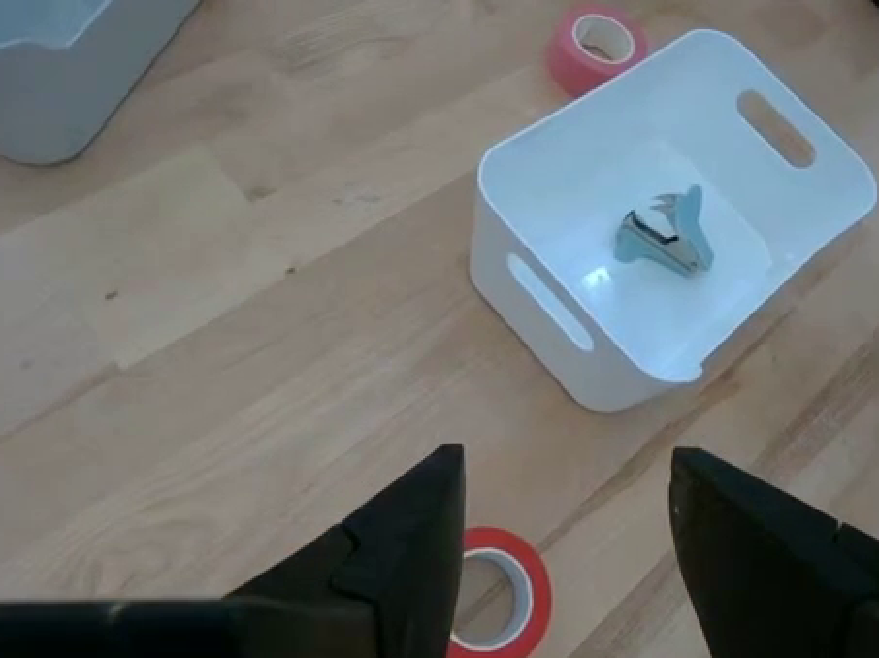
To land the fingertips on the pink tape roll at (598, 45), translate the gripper 0.051m to the right, 0.108m up and 0.372m forward.
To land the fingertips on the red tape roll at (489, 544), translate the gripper 0.018m to the left, 0.119m down and 0.137m forward.
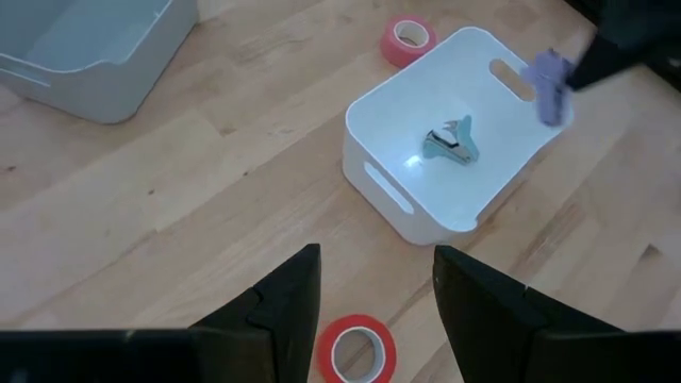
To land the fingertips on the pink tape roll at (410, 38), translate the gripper 0.071m to the right, 0.092m up and 0.366m forward.
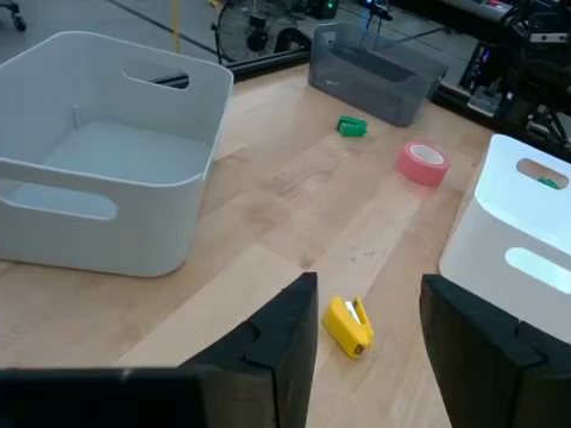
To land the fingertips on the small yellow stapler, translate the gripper 0.001m to the left, 0.090m down and 0.117m forward.
